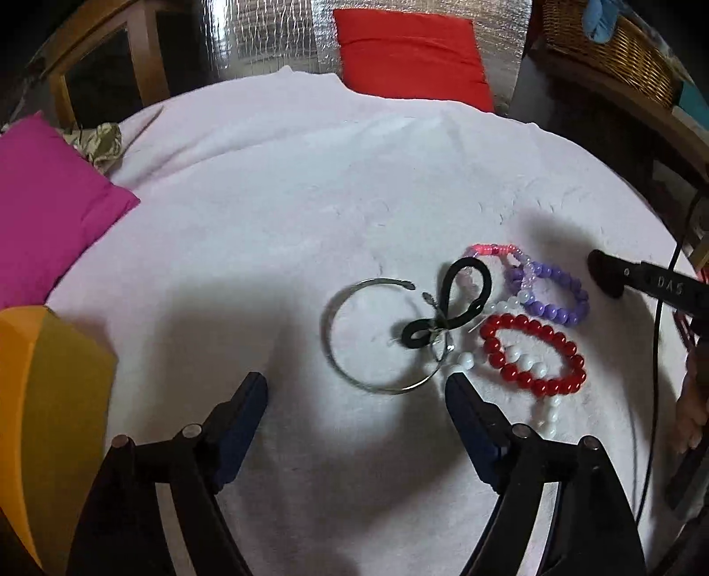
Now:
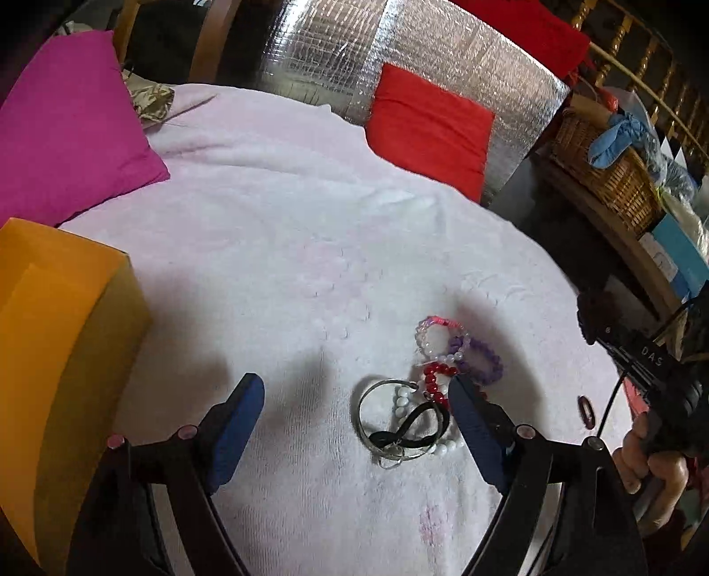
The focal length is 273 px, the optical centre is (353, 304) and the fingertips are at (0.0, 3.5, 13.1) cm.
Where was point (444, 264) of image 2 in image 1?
[473, 177]
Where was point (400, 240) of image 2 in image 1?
[413, 164]
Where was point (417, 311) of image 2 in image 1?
[453, 243]
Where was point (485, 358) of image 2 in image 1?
[560, 288]
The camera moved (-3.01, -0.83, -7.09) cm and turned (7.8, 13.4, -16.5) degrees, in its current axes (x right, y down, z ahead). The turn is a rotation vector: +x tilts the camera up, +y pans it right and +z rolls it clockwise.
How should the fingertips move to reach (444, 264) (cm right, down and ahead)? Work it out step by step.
In image 1: (473, 177)
Lens distortion: too large to triangulate
Depth ≈ 33.5 cm
Right of the camera ≈ 11.6 cm
Down from the camera ≈ -5.2 cm
Offset = (right, down, depth) − fingertips = (11.6, -5.2, 33.5) − (0.0, 3.5, 13.1) = (11.6, -8.7, 20.4) cm
If I closed now, would that point be between the fingertips? no
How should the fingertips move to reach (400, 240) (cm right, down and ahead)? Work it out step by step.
In image 1: (413, 164)
Lens distortion: too large to triangulate
Depth ≈ 33.4 cm
Right of the camera ≈ 5.8 cm
Down from the camera ≈ -8.0 cm
Offset = (right, down, depth) − fingertips = (5.8, -8.0, 33.4) − (0.0, 3.5, 13.1) = (5.8, -11.5, 20.3) cm
If I closed now, would that point be between the fingertips? no
